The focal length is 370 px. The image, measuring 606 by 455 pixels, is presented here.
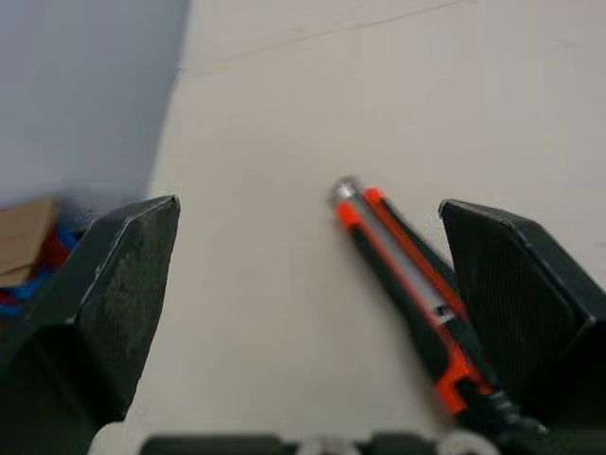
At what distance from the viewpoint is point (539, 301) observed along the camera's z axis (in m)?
0.06

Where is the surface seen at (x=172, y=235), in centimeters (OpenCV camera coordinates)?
(-3.4, 0.2, 9.4)

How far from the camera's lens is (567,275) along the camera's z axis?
2.39 inches

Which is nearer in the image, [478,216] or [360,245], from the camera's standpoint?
[478,216]

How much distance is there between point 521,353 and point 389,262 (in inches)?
5.20

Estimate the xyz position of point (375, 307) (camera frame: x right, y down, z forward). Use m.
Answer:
(0.035, 0.040, 0.186)

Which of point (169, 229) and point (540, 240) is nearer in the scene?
point (540, 240)

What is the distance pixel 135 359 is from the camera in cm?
7.0

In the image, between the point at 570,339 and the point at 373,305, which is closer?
the point at 570,339

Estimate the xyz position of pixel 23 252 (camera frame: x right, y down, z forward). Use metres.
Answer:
(-0.631, 0.059, 0.822)

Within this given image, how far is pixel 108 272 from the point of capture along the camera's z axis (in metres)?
0.06

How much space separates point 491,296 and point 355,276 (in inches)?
5.06

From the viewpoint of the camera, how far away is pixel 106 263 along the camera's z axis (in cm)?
6.1

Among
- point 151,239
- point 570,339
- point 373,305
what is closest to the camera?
point 570,339

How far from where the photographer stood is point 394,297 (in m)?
0.18

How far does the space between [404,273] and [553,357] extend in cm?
13.1

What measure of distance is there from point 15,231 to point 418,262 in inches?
38.89

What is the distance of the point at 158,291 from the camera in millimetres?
82

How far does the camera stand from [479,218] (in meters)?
0.08

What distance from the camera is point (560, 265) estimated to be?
0.205 ft

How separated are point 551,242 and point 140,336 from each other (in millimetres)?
79

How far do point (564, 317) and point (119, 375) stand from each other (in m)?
0.07

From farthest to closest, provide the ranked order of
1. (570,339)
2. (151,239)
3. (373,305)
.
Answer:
1. (373,305)
2. (151,239)
3. (570,339)
